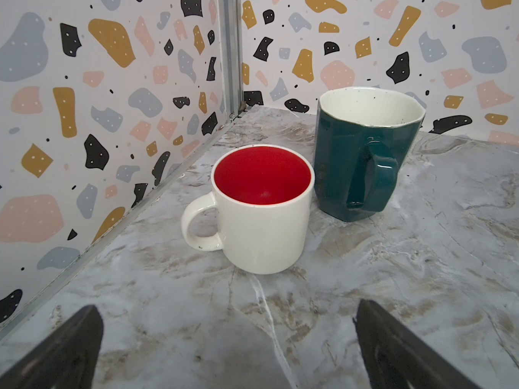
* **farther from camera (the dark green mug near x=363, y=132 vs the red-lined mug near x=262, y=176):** The red-lined mug.
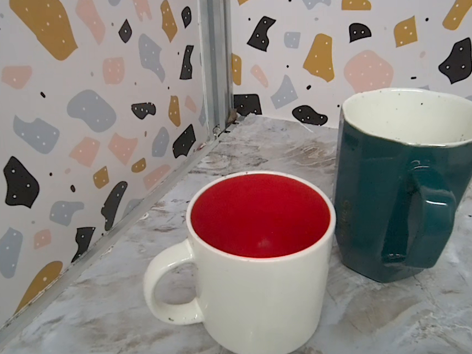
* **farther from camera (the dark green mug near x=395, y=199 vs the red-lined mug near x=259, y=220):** The red-lined mug.
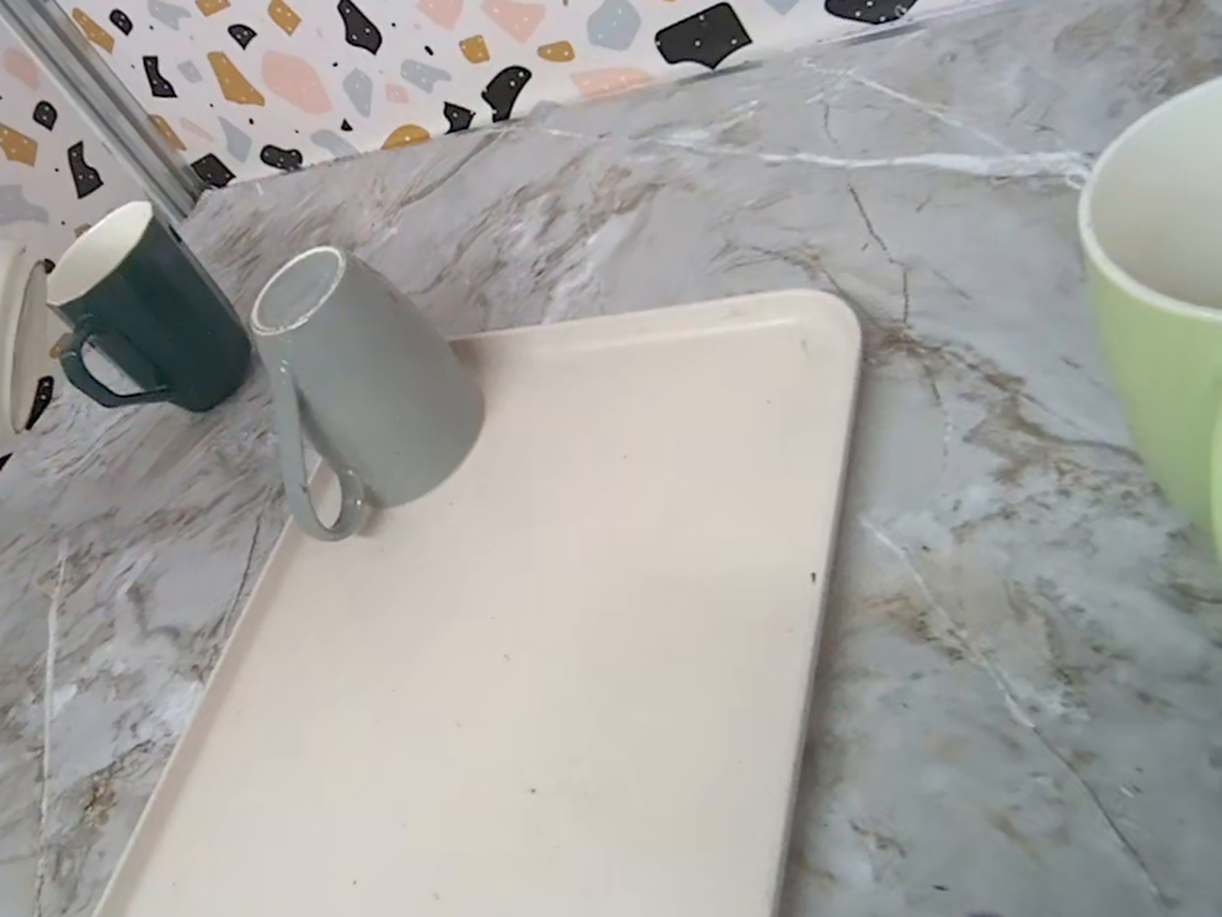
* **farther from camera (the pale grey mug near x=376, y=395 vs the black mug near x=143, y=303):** The black mug.
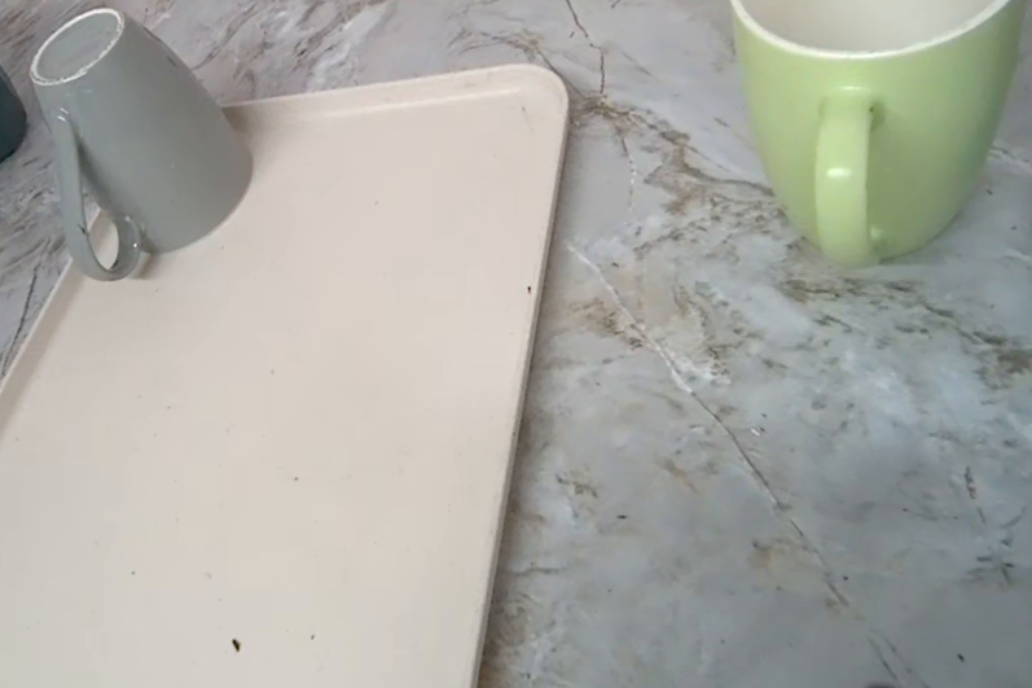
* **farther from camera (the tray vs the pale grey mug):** The pale grey mug.
